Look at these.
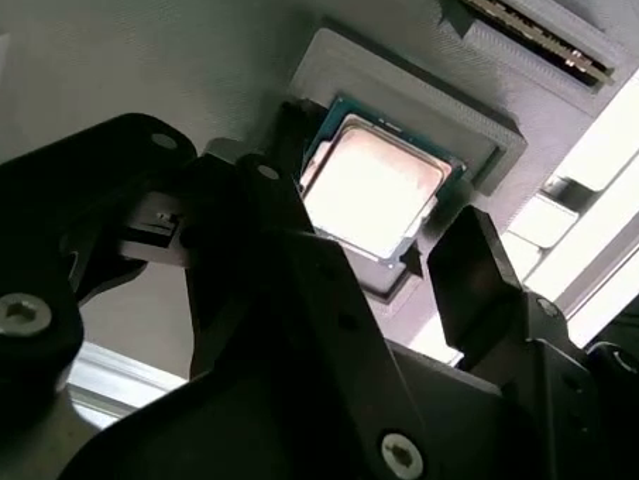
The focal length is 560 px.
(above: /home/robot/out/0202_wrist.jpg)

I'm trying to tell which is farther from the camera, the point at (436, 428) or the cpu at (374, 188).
the cpu at (374, 188)
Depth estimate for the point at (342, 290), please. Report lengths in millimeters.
90 millimeters
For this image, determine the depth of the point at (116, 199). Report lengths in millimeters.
93 millimeters
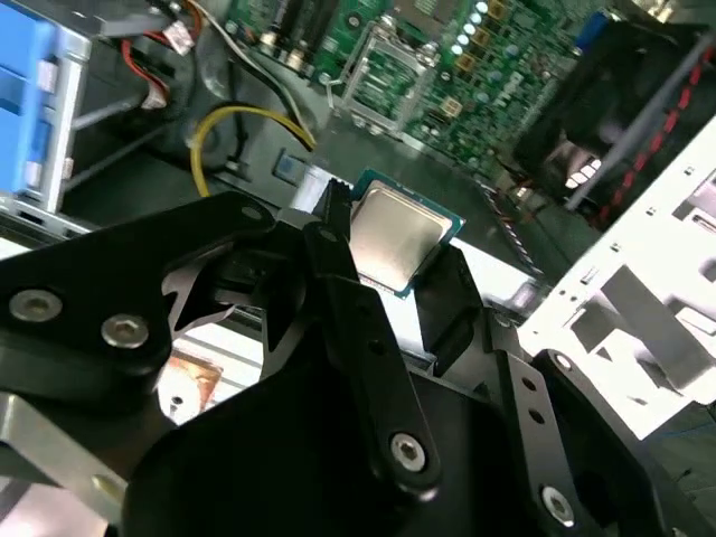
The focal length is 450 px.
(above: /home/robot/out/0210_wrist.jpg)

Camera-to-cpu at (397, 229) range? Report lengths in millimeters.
150 millimeters
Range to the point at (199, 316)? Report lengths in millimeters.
101 millimeters
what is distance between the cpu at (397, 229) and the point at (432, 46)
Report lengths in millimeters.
216 millimeters
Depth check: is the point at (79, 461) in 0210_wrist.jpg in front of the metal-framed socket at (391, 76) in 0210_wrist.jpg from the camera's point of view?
yes
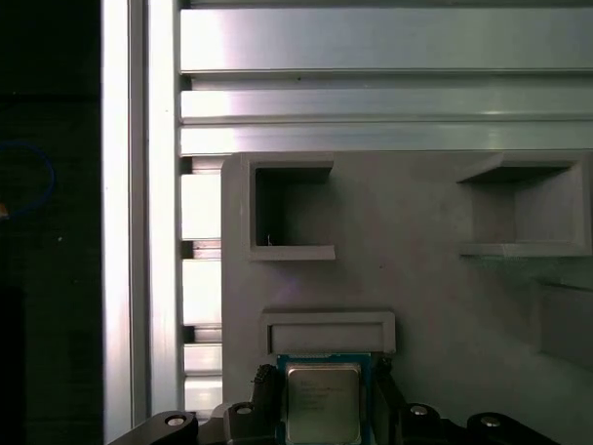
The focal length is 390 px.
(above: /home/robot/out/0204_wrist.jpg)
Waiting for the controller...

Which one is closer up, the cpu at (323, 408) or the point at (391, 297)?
the cpu at (323, 408)
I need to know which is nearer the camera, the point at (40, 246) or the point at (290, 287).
the point at (290, 287)
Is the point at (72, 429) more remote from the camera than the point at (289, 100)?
yes
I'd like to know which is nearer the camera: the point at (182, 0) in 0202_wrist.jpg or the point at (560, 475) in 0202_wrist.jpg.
the point at (560, 475) in 0202_wrist.jpg
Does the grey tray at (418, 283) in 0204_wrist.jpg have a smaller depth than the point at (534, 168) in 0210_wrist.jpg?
yes
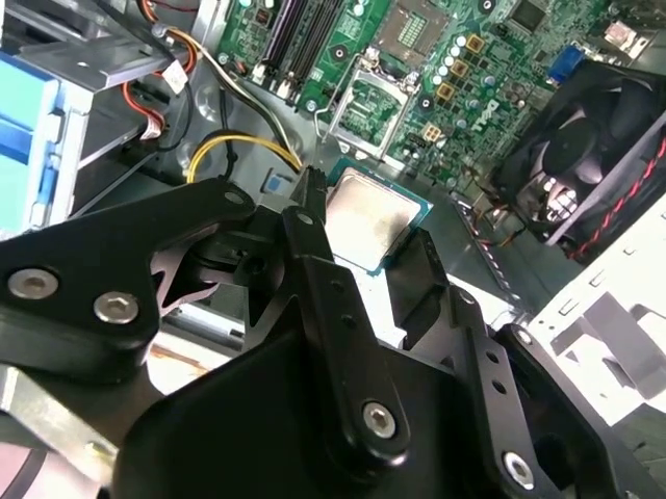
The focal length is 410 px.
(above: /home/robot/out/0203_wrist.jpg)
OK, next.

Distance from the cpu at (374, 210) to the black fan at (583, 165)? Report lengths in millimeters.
142 millimeters
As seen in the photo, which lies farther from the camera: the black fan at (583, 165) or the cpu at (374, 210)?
the black fan
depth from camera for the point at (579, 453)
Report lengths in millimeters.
90 millimeters
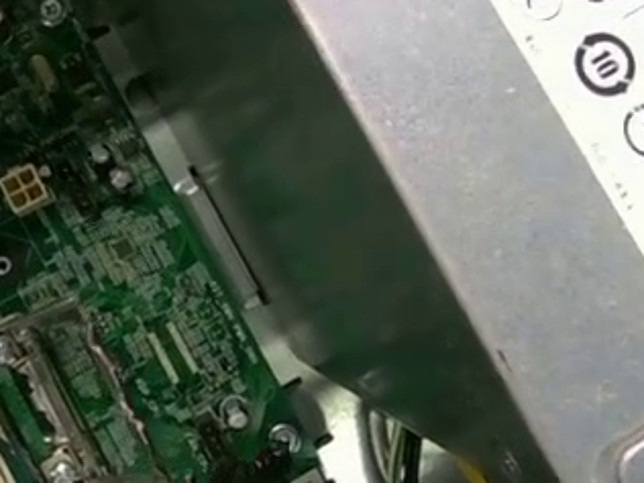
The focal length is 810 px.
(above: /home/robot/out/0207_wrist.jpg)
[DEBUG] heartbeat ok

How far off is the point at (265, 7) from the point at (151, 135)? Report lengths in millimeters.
141 millimeters
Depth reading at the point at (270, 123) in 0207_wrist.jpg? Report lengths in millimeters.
118 millimeters
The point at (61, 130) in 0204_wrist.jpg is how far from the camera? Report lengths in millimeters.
1050 millimeters
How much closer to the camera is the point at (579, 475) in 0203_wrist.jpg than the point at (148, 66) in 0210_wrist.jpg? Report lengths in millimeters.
235 millimeters
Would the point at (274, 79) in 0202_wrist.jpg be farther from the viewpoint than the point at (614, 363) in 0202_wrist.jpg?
yes
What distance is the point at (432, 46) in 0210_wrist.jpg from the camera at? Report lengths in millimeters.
308 millimeters
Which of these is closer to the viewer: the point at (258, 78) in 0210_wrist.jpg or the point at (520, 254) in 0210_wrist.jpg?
the point at (520, 254) in 0210_wrist.jpg
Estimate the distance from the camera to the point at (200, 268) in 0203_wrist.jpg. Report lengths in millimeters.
105 millimeters
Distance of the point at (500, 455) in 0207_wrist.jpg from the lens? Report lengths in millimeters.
100 millimeters
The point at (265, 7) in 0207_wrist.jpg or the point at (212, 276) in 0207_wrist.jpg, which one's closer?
the point at (265, 7) in 0207_wrist.jpg
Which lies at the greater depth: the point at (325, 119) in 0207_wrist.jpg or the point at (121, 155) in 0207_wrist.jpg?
the point at (121, 155) in 0207_wrist.jpg
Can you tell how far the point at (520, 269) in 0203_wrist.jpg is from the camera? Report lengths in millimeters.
271 millimeters
